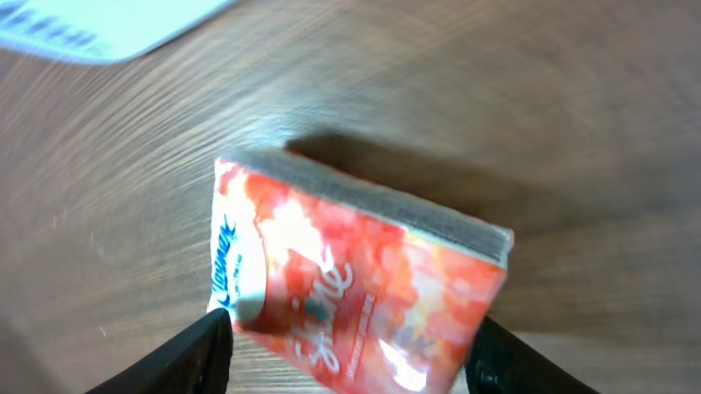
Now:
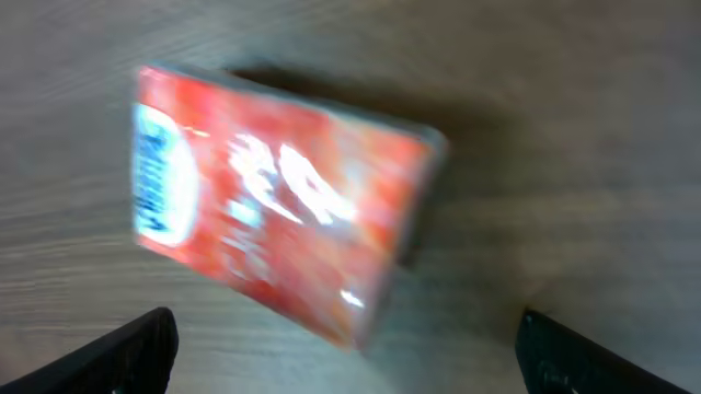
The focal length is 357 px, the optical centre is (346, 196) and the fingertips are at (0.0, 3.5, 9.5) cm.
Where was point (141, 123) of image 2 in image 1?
[219, 215]
